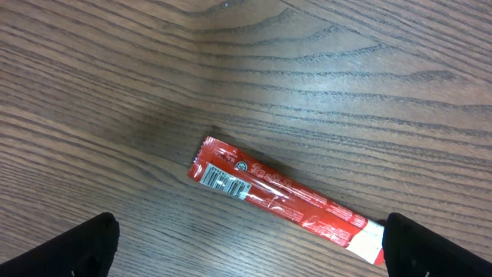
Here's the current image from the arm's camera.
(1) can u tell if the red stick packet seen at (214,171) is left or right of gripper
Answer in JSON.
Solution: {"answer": "left"}
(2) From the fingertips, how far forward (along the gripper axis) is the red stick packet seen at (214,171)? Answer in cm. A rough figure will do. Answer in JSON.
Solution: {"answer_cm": 7}
